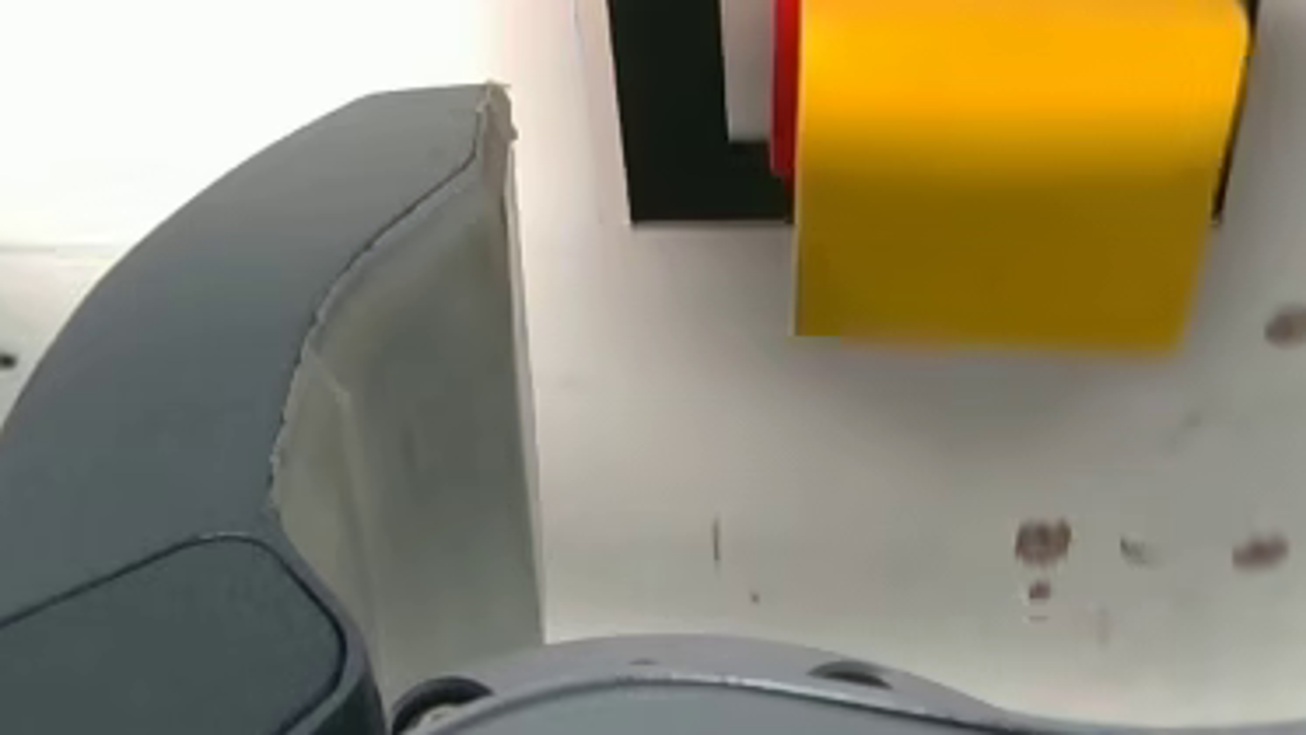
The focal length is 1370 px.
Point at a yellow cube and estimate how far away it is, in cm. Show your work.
Position in the image: (1020, 40)
Edges: (798, 103), (1232, 115)
Span in pixels = √((1232 − 798)² + (115 − 103)²) = 434 px
Real span ≈ 4.2 cm
Depth = focal length × real span / span in pixels = 1370 × 4.2 / 434 = 13.3 cm
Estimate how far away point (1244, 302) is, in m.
0.231
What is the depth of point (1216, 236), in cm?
22.5
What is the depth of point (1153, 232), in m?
0.141
